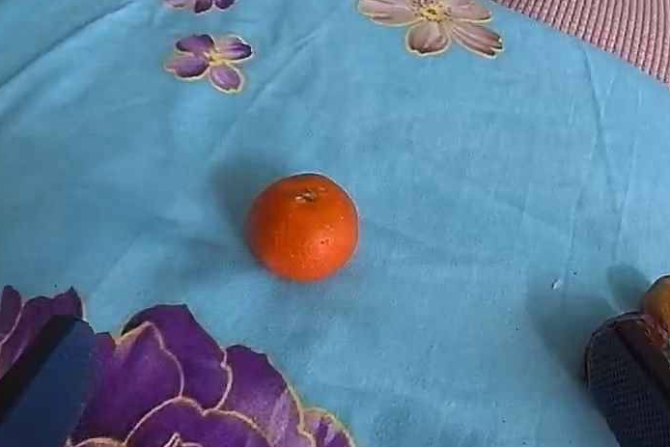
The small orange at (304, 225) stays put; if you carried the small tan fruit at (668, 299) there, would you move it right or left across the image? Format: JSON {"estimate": "left"}
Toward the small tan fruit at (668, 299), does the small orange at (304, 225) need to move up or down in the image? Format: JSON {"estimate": "down"}
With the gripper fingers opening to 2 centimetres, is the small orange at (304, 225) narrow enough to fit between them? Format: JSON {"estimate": false}
